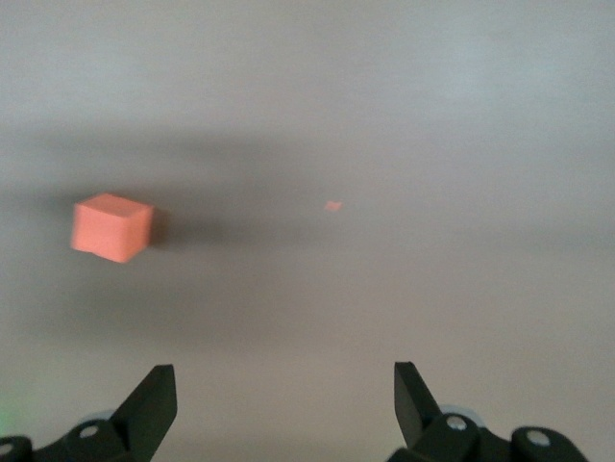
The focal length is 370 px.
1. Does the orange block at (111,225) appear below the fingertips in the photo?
No.
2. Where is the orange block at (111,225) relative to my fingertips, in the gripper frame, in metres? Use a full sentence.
Move the gripper 0.211 m left, 0.038 m up and 0.263 m forward.
